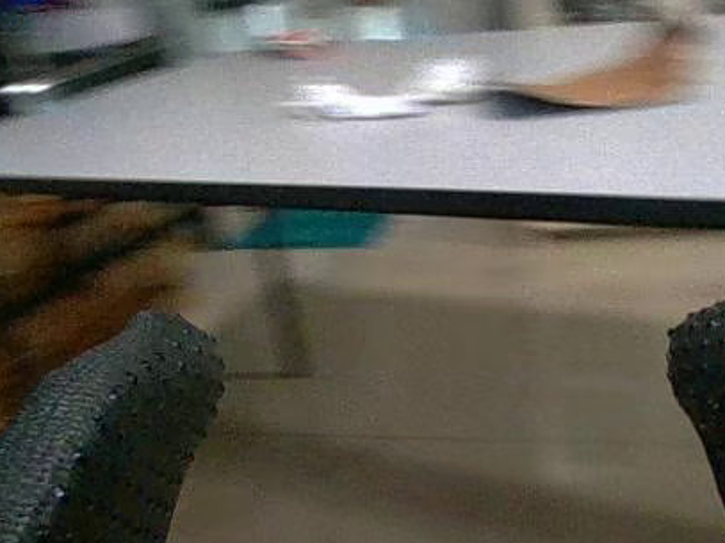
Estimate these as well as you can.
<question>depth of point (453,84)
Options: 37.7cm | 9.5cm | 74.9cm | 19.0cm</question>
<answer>74.9cm</answer>
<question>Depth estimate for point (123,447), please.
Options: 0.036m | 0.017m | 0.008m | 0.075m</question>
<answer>0.075m</answer>
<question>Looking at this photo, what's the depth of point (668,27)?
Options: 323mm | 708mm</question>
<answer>708mm</answer>
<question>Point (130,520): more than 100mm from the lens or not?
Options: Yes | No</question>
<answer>No</answer>
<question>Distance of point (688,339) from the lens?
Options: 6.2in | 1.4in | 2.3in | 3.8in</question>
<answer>3.8in</answer>
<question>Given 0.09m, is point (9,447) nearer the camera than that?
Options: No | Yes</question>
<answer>Yes</answer>
